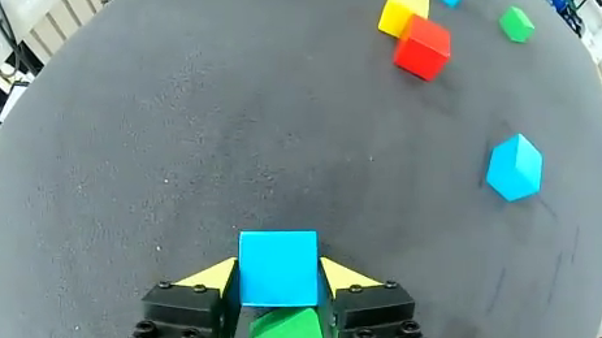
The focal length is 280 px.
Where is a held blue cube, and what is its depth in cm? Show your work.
Pixel: (277, 269)
Endpoints: (239, 269), (319, 269)
Apparent size = 319 - 239 = 80 px
True size: about 3.0 cm
Distance from the camera = focal length * true size / apparent size = 280 * 3.0 / 80 = 10.5 cm
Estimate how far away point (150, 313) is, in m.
0.065
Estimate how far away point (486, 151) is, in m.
0.156
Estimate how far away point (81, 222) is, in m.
0.121
